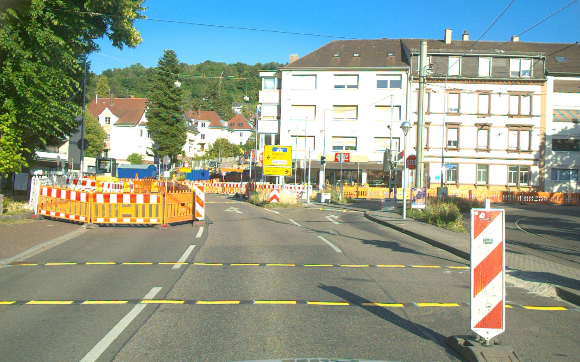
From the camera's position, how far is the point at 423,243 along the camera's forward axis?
490 inches

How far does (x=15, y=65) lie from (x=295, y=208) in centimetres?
1466

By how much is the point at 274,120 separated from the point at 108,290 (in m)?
44.5

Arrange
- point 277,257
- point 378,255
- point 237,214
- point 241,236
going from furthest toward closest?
point 237,214
point 241,236
point 378,255
point 277,257

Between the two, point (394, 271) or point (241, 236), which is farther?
point (241, 236)

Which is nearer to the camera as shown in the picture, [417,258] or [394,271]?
[394,271]

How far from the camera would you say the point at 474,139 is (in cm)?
4771

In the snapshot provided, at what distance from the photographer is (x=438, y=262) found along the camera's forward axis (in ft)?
30.7

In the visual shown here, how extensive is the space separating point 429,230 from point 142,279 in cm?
997

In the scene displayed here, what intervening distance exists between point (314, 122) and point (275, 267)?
41438 mm

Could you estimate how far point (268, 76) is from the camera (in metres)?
50.9

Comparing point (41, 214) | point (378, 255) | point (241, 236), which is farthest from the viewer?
point (41, 214)

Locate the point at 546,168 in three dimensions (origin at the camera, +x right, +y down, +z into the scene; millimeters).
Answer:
(24545, -891, 47528)

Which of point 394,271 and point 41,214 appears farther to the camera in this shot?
point 41,214

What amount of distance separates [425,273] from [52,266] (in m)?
6.42

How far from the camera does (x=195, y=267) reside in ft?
27.5

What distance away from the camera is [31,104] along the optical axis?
636 inches

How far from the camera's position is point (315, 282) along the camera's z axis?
24.7 ft

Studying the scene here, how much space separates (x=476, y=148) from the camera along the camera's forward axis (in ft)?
156

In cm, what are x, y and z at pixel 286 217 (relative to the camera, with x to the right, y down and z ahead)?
(-33, 155, 2003)

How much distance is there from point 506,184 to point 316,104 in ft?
65.6

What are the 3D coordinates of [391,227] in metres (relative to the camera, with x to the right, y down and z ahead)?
(3.32, 1.62, 16.75)

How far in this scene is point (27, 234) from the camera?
41.1 ft
